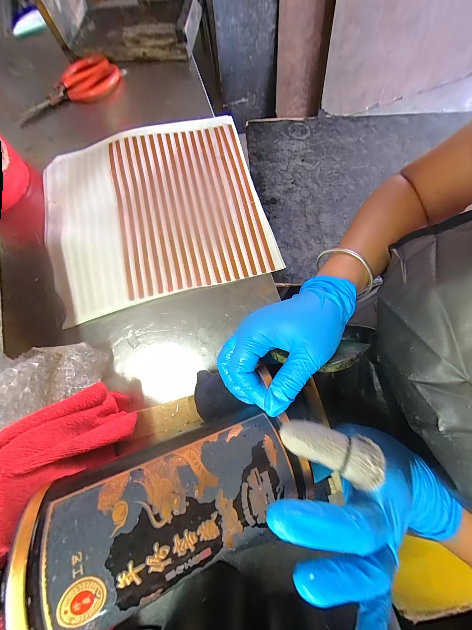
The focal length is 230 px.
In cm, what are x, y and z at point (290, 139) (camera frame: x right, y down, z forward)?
(18.5, -59.3, 76.9)

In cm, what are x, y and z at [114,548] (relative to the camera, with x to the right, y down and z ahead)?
(-6.2, 11.9, 11.6)

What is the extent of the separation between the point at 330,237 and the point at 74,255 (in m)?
0.629

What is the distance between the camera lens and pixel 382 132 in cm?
79.8

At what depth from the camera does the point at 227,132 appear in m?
0.363

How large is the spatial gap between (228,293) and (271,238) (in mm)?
99

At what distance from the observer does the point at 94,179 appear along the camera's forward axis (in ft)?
1.134

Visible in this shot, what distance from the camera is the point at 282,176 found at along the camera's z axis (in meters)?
0.723

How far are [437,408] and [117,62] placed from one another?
681 mm

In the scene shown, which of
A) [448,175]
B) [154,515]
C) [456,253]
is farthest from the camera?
[448,175]

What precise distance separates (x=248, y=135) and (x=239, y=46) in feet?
1.966

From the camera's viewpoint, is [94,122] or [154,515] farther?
[94,122]

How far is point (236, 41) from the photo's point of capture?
38.08 inches

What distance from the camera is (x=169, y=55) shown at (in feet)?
1.338

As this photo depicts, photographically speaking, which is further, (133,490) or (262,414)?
(262,414)

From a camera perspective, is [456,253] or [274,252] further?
[274,252]

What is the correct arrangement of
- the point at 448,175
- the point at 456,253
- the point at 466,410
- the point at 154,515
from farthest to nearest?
the point at 448,175 > the point at 456,253 > the point at 466,410 > the point at 154,515

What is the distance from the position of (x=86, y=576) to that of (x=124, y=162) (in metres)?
0.434

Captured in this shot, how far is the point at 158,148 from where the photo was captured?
1.160ft

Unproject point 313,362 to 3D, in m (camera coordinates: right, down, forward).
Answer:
(0.056, 0.035, 0.164)

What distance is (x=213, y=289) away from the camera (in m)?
0.297

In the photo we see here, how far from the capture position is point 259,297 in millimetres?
298

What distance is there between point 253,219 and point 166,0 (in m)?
0.466
